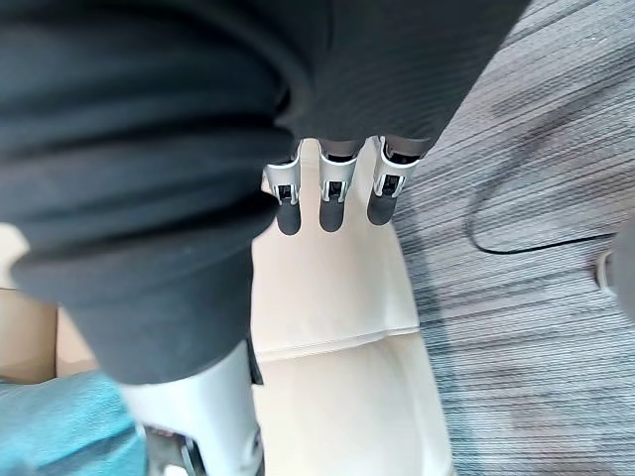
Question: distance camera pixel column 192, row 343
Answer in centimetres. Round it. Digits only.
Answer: 6

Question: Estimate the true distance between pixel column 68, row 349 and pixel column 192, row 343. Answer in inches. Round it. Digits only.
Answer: 26

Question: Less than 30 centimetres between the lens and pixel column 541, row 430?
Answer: No.

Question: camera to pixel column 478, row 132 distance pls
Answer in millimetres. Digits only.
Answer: 556

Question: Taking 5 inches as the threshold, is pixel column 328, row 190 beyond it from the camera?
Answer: Yes.

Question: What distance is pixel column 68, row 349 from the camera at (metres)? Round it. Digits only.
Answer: 0.54

